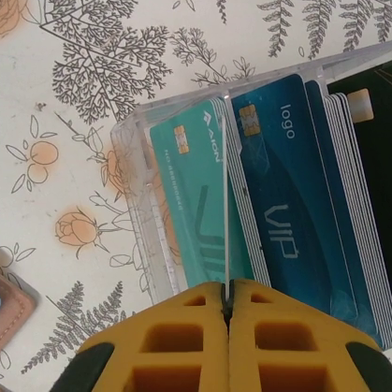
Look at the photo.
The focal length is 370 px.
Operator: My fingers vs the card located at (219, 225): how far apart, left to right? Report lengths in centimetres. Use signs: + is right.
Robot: -0.3
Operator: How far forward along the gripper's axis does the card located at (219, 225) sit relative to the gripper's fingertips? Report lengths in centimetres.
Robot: 4.3
